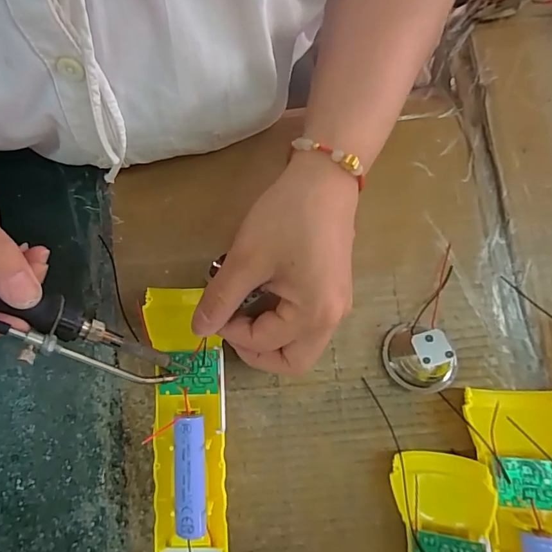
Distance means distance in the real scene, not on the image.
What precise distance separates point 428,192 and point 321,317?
0.508 feet

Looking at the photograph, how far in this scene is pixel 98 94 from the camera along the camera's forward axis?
0.639 ft

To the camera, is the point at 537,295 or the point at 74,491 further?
the point at 537,295

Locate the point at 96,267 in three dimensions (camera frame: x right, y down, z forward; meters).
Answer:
(-0.125, -0.006, 0.286)

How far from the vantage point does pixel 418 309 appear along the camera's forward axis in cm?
32.0

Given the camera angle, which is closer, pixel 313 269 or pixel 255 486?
pixel 313 269

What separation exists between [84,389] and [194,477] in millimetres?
90

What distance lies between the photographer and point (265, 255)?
229 mm

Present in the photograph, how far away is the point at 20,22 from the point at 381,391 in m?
0.286

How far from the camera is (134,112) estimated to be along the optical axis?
221mm

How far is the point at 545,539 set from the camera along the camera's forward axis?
0.881 feet

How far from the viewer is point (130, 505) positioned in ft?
0.859

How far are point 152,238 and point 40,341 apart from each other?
4.61 inches

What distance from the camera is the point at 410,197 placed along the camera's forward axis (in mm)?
335

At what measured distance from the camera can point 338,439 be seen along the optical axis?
29.9cm

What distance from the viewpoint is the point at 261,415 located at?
0.955ft

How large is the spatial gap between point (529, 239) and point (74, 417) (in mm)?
319

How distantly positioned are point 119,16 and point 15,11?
0.138 feet

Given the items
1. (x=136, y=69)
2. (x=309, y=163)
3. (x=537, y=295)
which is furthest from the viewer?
(x=537, y=295)

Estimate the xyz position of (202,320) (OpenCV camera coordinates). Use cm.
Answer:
(-4.4, 2.4, 24.5)

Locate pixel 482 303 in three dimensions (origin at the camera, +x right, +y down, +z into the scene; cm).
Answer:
(12.9, 1.7, 33.2)

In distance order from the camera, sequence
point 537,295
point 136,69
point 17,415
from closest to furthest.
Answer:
point 136,69 → point 17,415 → point 537,295
